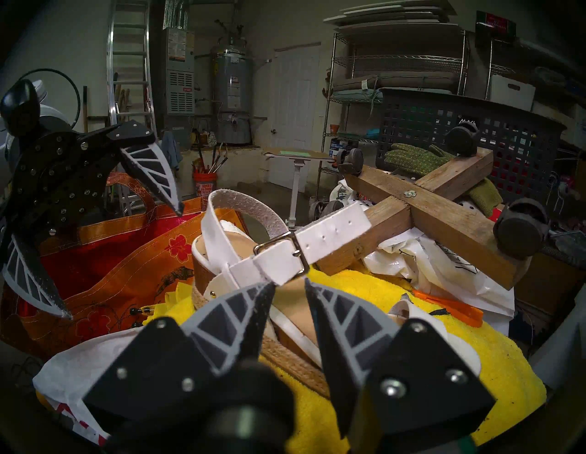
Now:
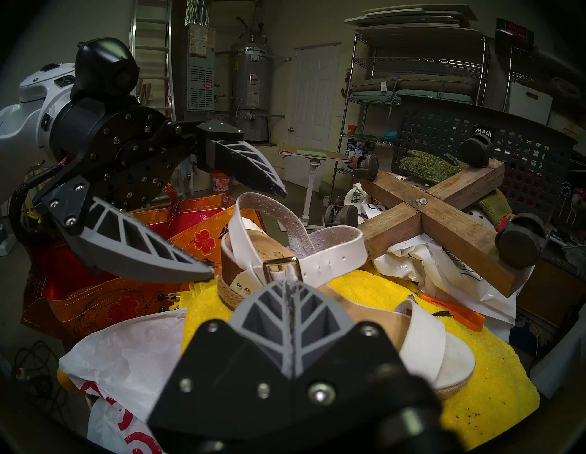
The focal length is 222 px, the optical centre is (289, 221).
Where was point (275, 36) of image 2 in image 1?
[255, 38]
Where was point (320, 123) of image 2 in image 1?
[302, 124]
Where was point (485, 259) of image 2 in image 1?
[483, 250]
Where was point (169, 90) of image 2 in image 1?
[148, 95]
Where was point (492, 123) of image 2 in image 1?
[477, 113]
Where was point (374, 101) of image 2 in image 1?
[355, 100]
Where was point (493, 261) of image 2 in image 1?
[491, 252]
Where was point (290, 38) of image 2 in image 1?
[270, 40]
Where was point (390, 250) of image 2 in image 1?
[380, 247]
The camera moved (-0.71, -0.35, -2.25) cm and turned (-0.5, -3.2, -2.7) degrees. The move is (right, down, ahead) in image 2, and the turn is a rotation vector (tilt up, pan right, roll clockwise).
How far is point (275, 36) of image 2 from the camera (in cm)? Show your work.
In image 1: (255, 38)
Lens distortion: too large to triangulate
Depth by eye ≈ 303.5 cm
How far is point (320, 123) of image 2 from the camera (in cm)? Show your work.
In image 1: (302, 124)
Lens distortion: small
With the camera's turn undone = (302, 124) rotated by (0.5, 3.2, 2.7) degrees = (319, 122)
Shift in x = 319 - 320 = -1 px, too small to triangulate
Depth by eye ≈ 288.7 cm
